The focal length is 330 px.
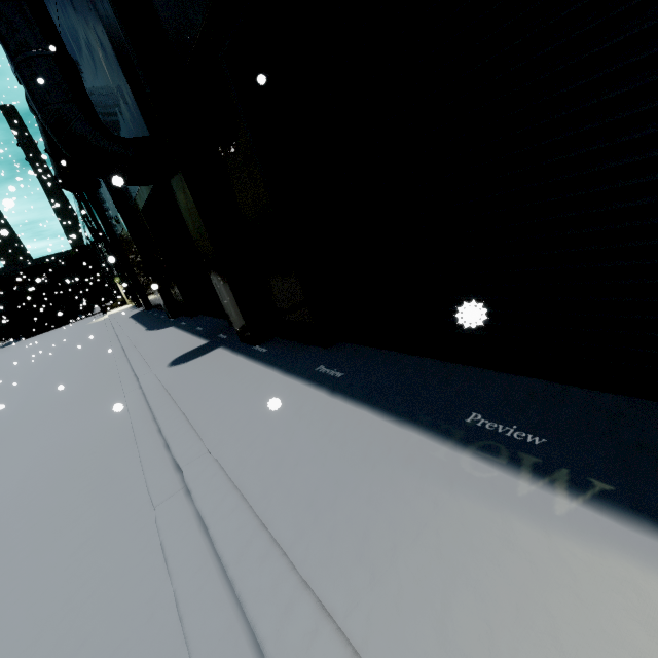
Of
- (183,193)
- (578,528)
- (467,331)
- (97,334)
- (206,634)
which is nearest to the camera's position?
(578,528)

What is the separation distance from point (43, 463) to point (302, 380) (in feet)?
16.1

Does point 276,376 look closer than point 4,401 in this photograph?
Yes

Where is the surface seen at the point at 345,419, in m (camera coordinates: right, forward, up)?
(0.19, 3.60, -0.99)

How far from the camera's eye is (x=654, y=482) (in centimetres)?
201

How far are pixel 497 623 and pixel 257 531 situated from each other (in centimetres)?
167

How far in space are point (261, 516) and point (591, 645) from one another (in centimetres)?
215

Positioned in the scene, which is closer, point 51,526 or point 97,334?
point 51,526

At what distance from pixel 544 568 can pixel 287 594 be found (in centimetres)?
148

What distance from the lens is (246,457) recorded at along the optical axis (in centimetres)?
356

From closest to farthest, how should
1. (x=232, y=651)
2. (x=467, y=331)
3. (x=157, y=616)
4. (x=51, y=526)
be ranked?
(x=232, y=651)
(x=157, y=616)
(x=467, y=331)
(x=51, y=526)

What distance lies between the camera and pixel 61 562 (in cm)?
333

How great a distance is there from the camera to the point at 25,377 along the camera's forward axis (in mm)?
14688

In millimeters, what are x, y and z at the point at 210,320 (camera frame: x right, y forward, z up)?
(-4314, 11953, 318)

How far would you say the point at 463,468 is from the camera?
2551 mm

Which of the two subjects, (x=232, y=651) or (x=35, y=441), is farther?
(x=35, y=441)

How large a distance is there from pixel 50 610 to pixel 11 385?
1578cm

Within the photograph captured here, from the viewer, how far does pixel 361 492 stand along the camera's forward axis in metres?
2.62

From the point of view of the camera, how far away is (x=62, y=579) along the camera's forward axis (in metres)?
3.13

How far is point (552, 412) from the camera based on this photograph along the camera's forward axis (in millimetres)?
2781

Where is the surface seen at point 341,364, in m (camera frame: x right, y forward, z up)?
(0.19, 4.95, -0.53)

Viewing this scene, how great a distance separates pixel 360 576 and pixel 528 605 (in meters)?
0.91

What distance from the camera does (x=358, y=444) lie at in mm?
3176
